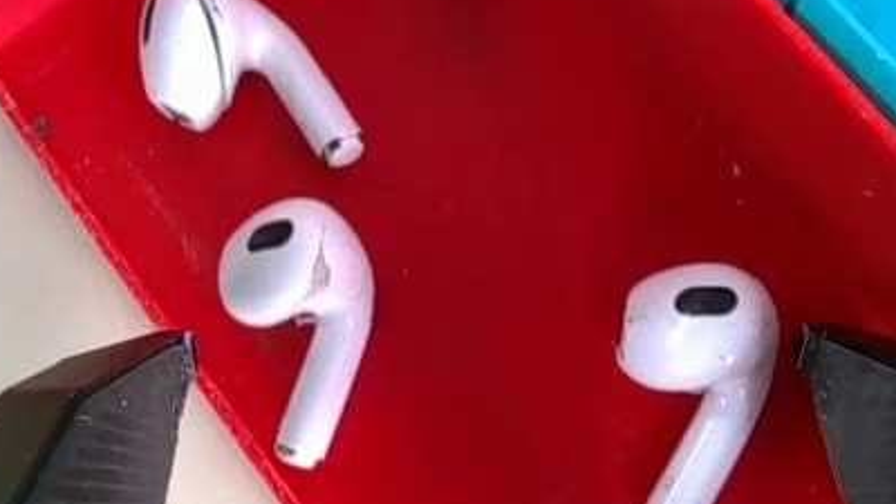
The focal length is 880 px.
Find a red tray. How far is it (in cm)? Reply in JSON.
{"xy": [590, 106], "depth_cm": 12.8}
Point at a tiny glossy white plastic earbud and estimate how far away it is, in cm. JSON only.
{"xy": [700, 325], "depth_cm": 10.8}
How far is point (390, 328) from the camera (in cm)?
12.8
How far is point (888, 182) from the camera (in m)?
0.09
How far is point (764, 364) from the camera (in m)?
0.11
